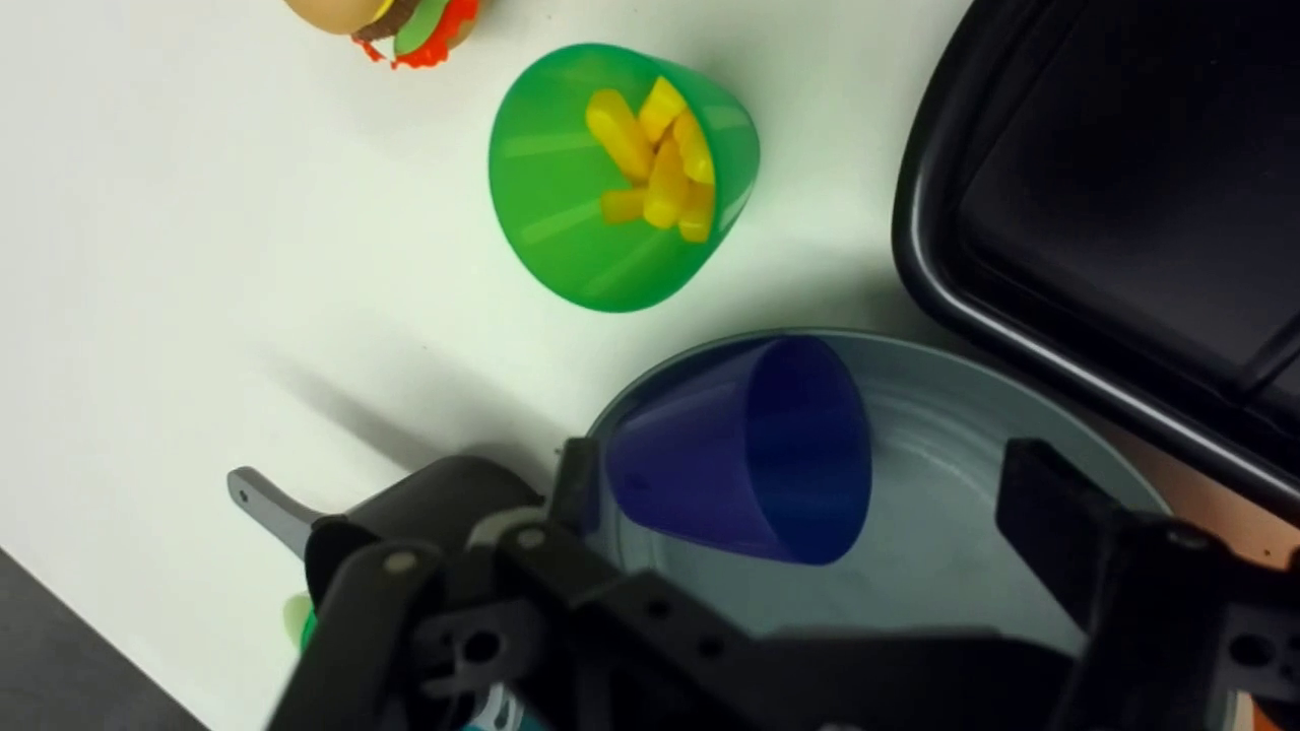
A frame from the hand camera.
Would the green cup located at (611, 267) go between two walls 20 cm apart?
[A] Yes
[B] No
A

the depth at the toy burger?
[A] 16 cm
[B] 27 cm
B

